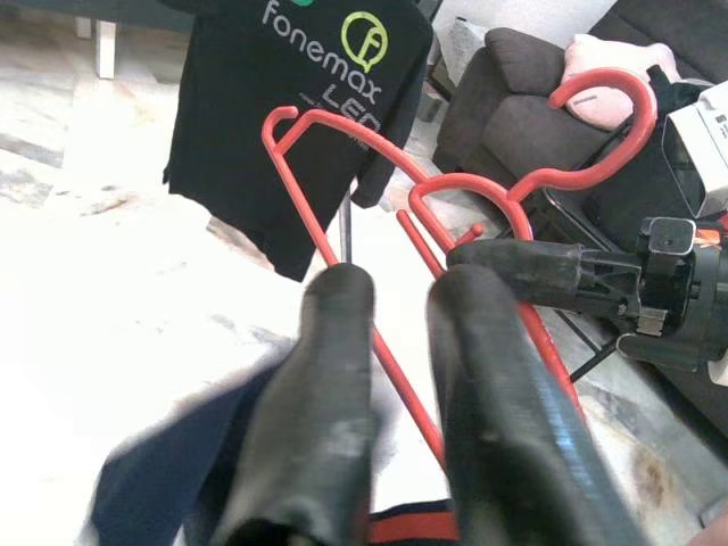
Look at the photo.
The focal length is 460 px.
> i need the depth for the spot at (102, 348)
84.3 centimeters
> Quick one: depth of the spot at (138, 354)?
86.4 centimeters
> Of the spot at (211, 205) and the spot at (130, 126), which has the smaller depth?
the spot at (211, 205)
> What's the depth of the spot at (557, 281) in this frame?
21.9 centimeters
